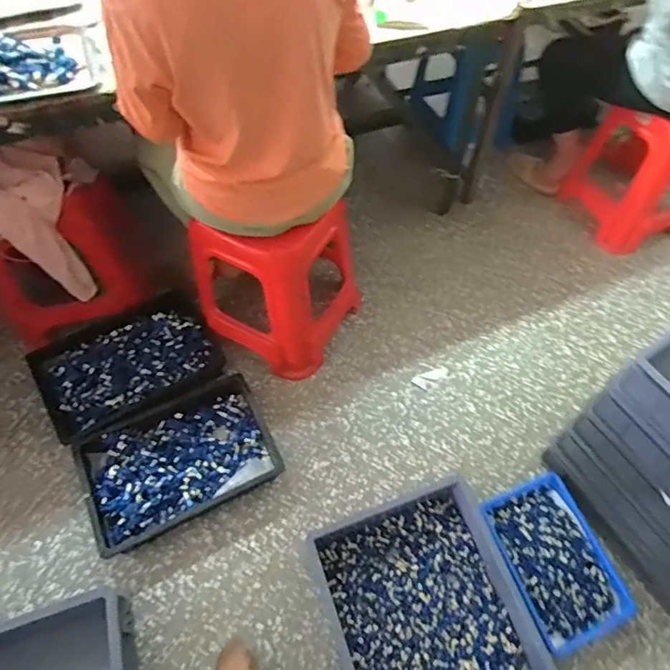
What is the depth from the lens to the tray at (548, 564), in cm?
127.4
